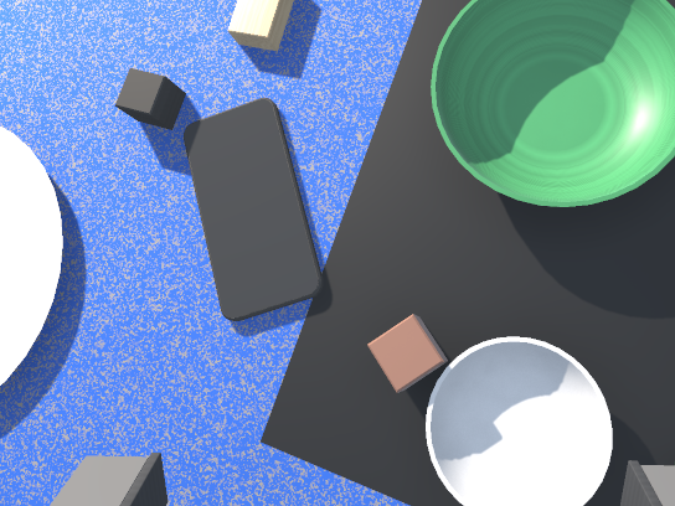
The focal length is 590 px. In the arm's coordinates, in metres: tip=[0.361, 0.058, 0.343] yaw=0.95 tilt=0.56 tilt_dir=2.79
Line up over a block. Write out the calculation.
Block: at (407, 352)
Where the gripper would land: (459, 400)
Offset right in the image: about -0.030 m
Offset up in the image: about 0.029 m
Image right, in the arm's axes = (cos(yaw), sin(yaw)) = (cos(0.95), sin(0.95)) = (0.582, 0.813)
Image up, in the arm's axes = (-sin(yaw), cos(yaw)) = (-0.813, 0.582)
Move = offset right * image right + offset up * image up = -0.030 * (0.582, 0.813) + 0.029 * (-0.813, 0.582) = (-0.041, -0.008) m
Goal = tip + move = (0.361, 0.058) + (-0.041, -0.008) = (0.320, 0.050) m
Distance to move = sqrt((-0.041)^2 + (-0.008)^2) = 0.042 m
Lined up before the move (within 0.02 m)? 0.042 >= 0.02, so no
